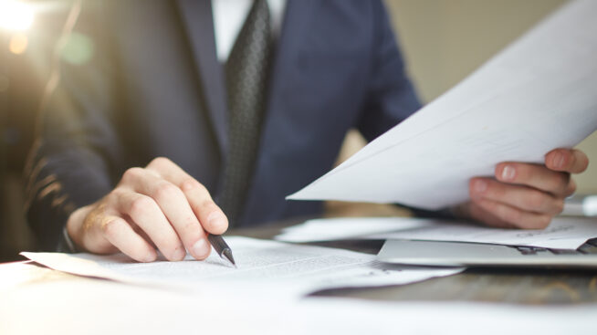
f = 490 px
Question: Point (526,82) — depth?
A. 68 centimeters
B. 35 centimeters
Answer: B. 35 centimeters

Question: Report the depth value at point (191,238).
A. 27 centimeters
B. 39 centimeters
Answer: B. 39 centimeters

Question: Determine the distance from point (526,82) to the printed document seen at (252,269).
A. 36 centimeters
B. 24 centimeters
C. 55 centimeters
Answer: B. 24 centimeters

Question: What's the depth to the printed document seen at (252,269)?
A. 55 centimeters
B. 36 centimeters
Answer: B. 36 centimeters

Question: Depth estimate for point (478,263), please.
A. 99 centimeters
B. 58 centimeters
C. 166 centimeters
D. 35 centimeters
Answer: D. 35 centimeters

Question: What's the camera depth reading for point (529,222)?
A. 100 centimeters
B. 50 centimeters
Answer: B. 50 centimeters

